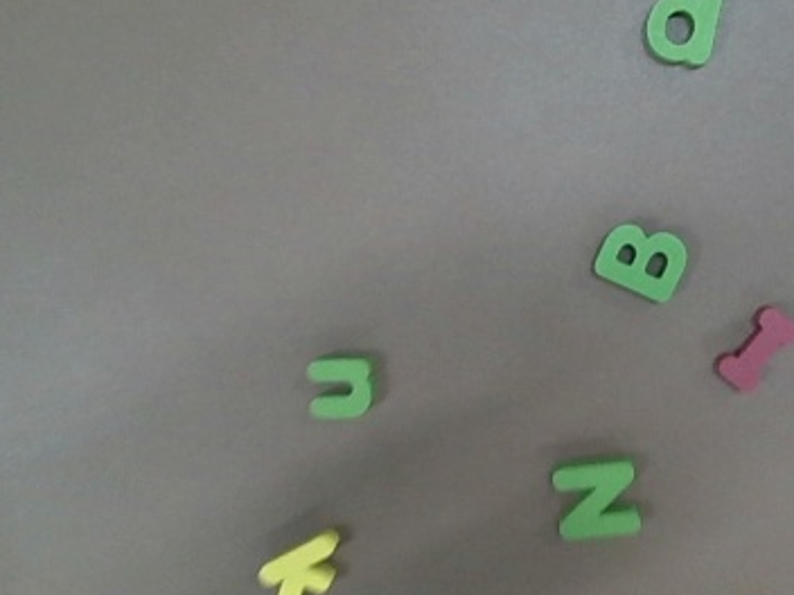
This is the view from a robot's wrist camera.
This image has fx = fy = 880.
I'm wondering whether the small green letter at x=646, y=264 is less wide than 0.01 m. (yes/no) no
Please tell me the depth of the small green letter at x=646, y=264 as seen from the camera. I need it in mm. approximately 330 mm
